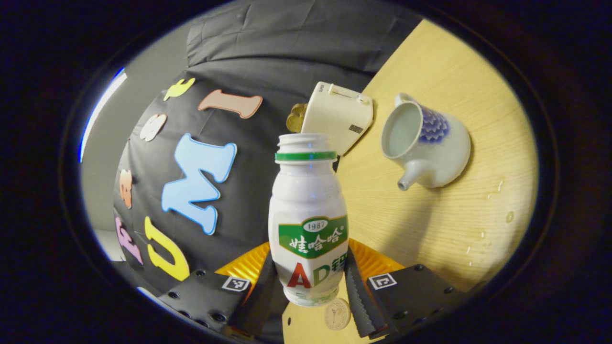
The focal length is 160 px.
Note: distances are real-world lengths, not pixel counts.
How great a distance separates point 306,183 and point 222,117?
2.171 feet

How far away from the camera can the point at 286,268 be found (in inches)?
3.47

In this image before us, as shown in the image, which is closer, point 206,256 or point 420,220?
point 420,220

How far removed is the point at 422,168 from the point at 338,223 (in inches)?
3.13

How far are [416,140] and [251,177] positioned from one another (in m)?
0.510

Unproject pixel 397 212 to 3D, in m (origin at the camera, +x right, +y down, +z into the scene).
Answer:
(0.125, 0.059, 0.178)

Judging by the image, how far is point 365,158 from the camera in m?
0.345

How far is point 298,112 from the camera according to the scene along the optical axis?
44.6cm

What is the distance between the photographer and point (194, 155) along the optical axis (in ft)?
1.636

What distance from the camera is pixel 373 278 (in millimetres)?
62

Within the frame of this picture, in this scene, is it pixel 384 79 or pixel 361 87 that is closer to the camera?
pixel 384 79

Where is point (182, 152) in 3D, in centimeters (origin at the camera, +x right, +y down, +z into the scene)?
(-53.5, -11.1, 49.4)

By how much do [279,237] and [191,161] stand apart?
2.026 feet

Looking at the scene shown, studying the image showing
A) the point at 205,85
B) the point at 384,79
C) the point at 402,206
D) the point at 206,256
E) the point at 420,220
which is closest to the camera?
the point at 420,220

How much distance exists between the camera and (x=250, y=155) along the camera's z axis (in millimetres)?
533

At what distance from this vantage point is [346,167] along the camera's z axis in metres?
0.465

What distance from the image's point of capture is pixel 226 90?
0.595 metres
